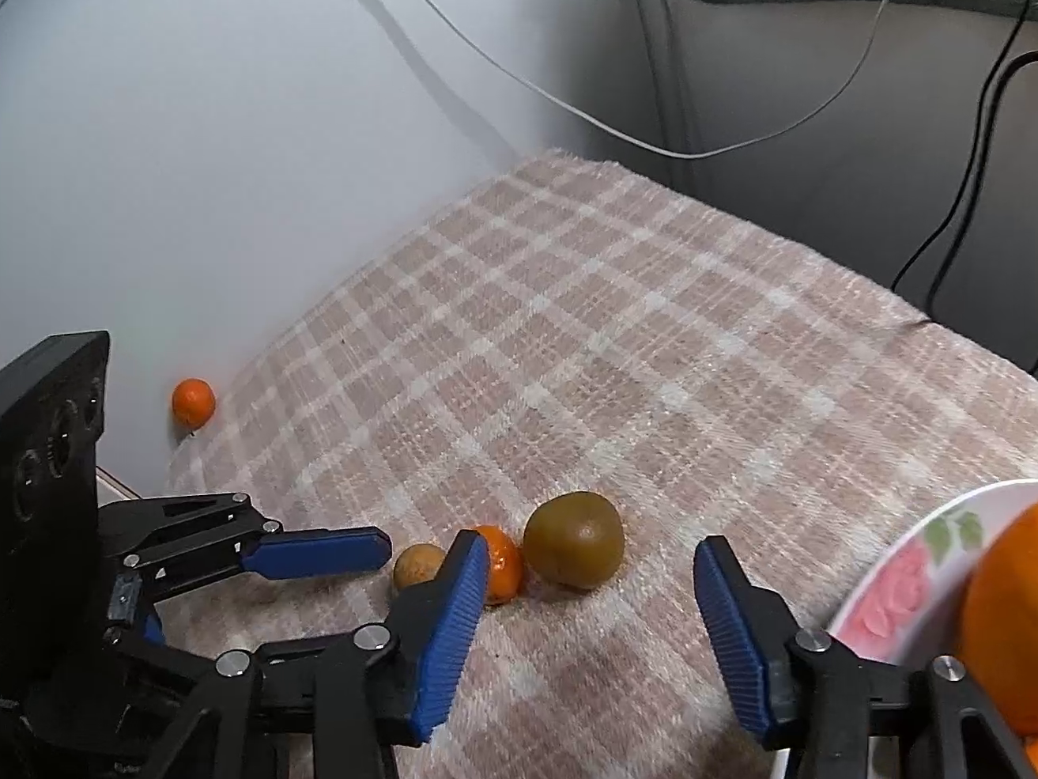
- Does a 73 millimetres opening suffice to grasp the brown fruit at 575,544 across its width? True or false?
- True
- At what distance from the camera does the brown fruit at 575,544 appear? No need to be exact.
- 149 millimetres
- From where this photo was taken, how far away is the flowered white plate? No need to be exact.
- 112 millimetres
